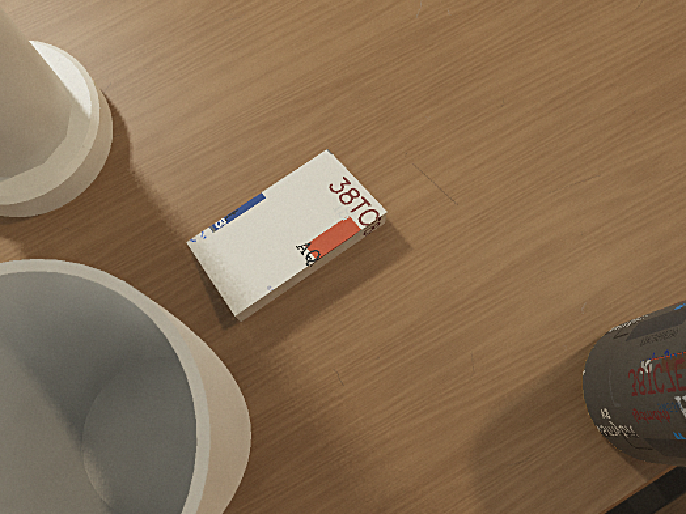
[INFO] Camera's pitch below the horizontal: 74°
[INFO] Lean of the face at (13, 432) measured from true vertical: 5°
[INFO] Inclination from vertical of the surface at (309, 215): 72°
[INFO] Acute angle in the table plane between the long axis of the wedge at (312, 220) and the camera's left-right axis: 36°
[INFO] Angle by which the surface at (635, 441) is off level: 90°
